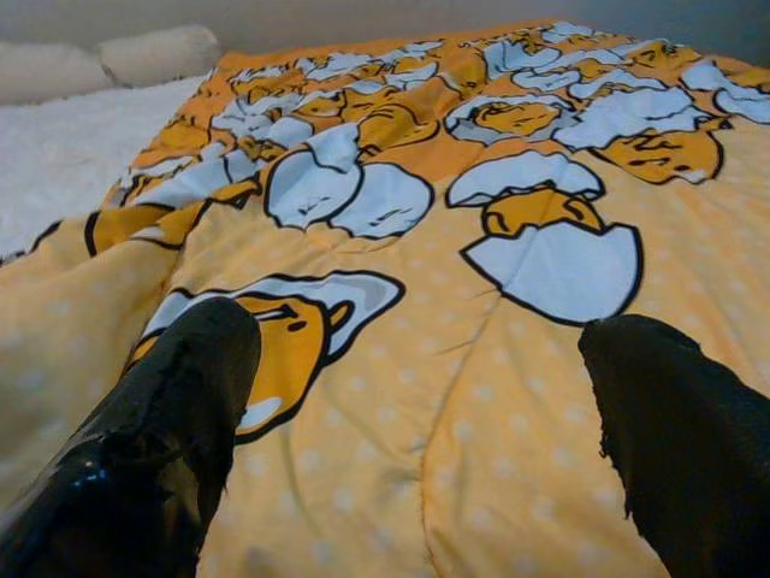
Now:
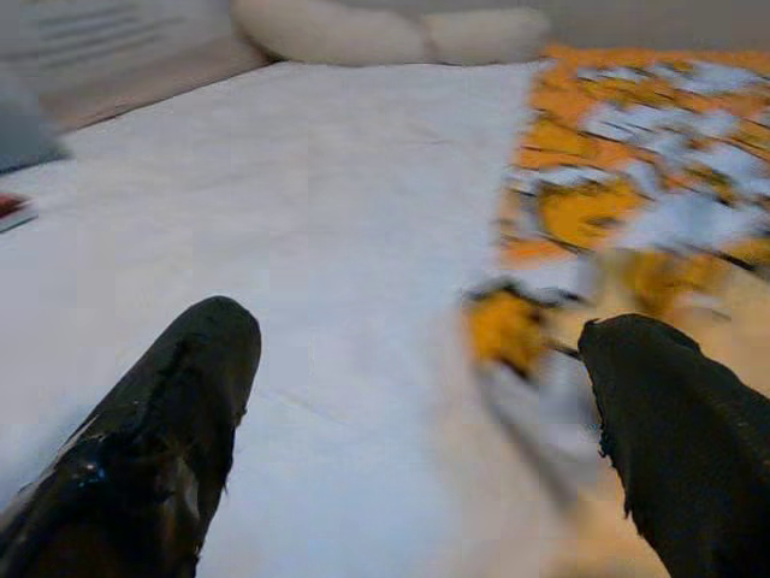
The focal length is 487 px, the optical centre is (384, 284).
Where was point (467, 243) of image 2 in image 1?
hidden
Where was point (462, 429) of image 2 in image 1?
out of view
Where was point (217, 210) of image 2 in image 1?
out of view
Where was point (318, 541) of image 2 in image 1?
out of view
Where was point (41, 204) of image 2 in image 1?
out of view
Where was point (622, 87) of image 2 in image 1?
[263, 84]
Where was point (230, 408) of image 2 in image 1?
on the gripper
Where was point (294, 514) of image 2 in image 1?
out of view
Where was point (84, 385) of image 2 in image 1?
out of view
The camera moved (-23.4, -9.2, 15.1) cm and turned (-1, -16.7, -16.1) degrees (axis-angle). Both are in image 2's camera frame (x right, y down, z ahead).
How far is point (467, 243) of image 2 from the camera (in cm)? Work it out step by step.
Same point in image 1: hidden, so can't triangulate
Estimated depth ≈ 43.1 cm
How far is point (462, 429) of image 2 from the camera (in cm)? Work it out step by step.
Same point in image 1: out of view, so can't triangulate
Estimated depth ≈ 27.0 cm
